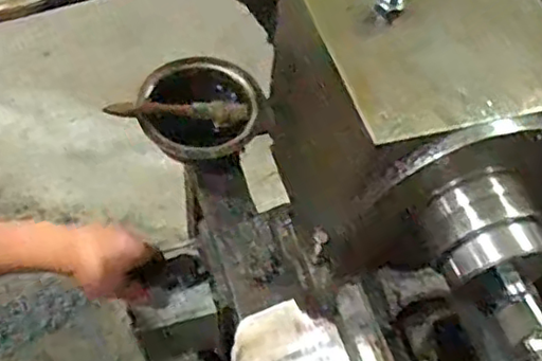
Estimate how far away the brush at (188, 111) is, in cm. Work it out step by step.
Opposite edges: (105, 114), (249, 114)
Actual span parallel to the image plane ≈ 15.0 cm
Span in the image = 249 − 105 = 144 px
Focal length ≈ 680 px
Depth = focal length × actual span ÷ span in the image = 680 × 15.0 ÷ 144 = 70.8 cm
